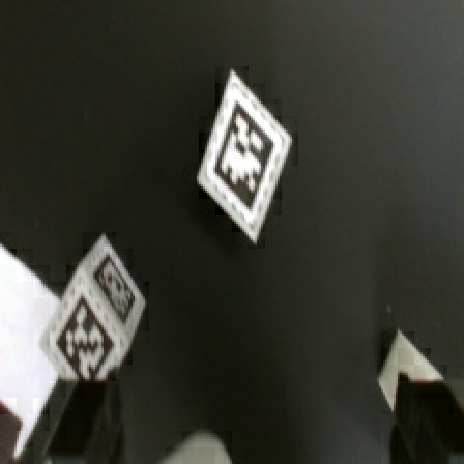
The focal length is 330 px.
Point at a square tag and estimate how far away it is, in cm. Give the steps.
Position in the image: (247, 150)
Opposite edges: (207, 145), (282, 168)
Apparent span = √((282 − 207)² + (168 − 145)²) = 78 px
Real span ≈ 3.3 cm
Distance from the camera = focal length × real span ÷ apparent span = 330 × 3.3 ÷ 78 = 14.0 cm
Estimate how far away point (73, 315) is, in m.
0.15
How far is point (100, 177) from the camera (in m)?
0.17
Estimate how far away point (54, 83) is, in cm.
16.7
